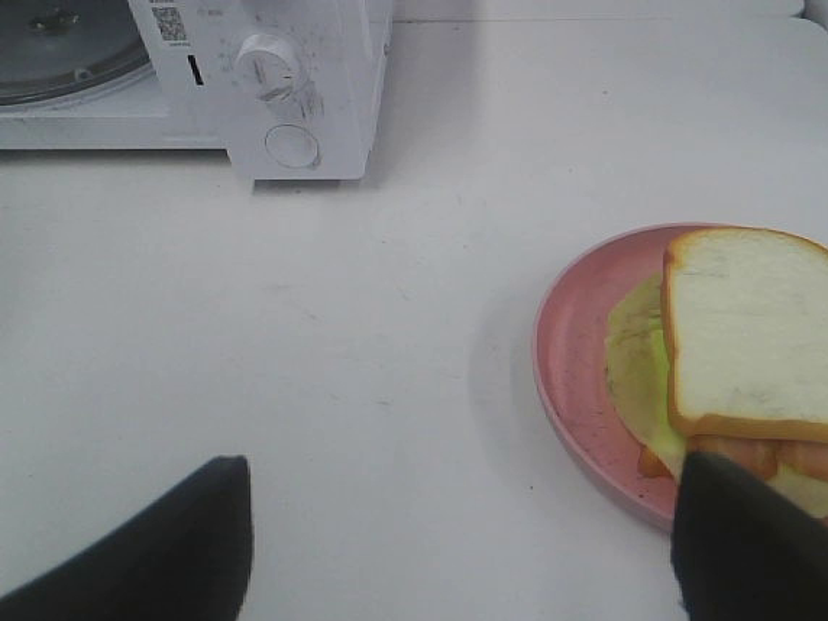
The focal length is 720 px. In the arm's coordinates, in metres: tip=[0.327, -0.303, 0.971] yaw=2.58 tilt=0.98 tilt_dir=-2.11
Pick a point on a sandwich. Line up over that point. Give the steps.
Sandwich: at (741, 351)
Where the gripper would land: below the picture
Gap right in the picture ≈ 0.143 m
Gap up in the picture ≈ 0.157 m
Picture right, in the arm's axes = (cos(yaw), sin(yaw)) = (cos(2.58), sin(2.58)) = (-0.846, 0.533)
Picture up, in the arm's axes = (-sin(yaw), cos(yaw)) = (-0.533, -0.846)
Move = gap right * picture right + gap up * picture up = 0.143 * (-0.846, 0.533) + 0.157 * (-0.533, -0.846) = (-0.205, -0.057) m
Target = tip + move = (0.327, -0.303) + (-0.205, -0.057) = (0.122, -0.360) m
Distance to move = sqrt((-0.205)^2 + (-0.057)^2) = 0.213 m
Already lined up (within 0.02 m)? 0.213 >= 0.02, so no
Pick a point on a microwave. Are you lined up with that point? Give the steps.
Microwave: at (271, 83)
Where the gripper would land: below the picture
Gap right in the picture ≈ -0.113 m
Gap up in the picture ≈ 0.326 m
Picture right, in the arm's axes = (cos(yaw), sin(yaw)) = (cos(2.58), sin(2.58)) = (-0.846, 0.533)
Picture up, in the arm's axes = (-sin(yaw), cos(yaw)) = (-0.533, -0.846)
Move = gap right * picture right + gap up * picture up = -0.113 * (-0.846, 0.533) + 0.326 * (-0.533, -0.846) = (-0.078, -0.336) m
Target = tip + move = (0.327, -0.303) + (-0.078, -0.336) = (0.249, -0.639) m
Distance to move = sqrt((-0.078)^2 + (-0.336)^2) = 0.345 m
Lined up (within 0.02 m)? 0.345 >= 0.02, so no
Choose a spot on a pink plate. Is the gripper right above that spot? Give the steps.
Pink plate: at (576, 304)
Where the gripper would land: below the picture
Gap right in the picture ≈ 0.072 m
Gap up in the picture ≈ 0.224 m
Picture right, in the arm's axes = (cos(yaw), sin(yaw)) = (cos(2.58), sin(2.58)) = (-0.846, 0.533)
Picture up, in the arm's axes = (-sin(yaw), cos(yaw)) = (-0.533, -0.846)
Move = gap right * picture right + gap up * picture up = 0.072 * (-0.846, 0.533) + 0.224 * (-0.533, -0.846) = (-0.180, -0.151) m
Target = tip + move = (0.327, -0.303) + (-0.180, -0.151) = (0.147, -0.454) m
Distance to move = sqrt((-0.180)^2 + (-0.151)^2) = 0.235 m
Lined up (within 0.02 m)? 0.235 >= 0.02, so no
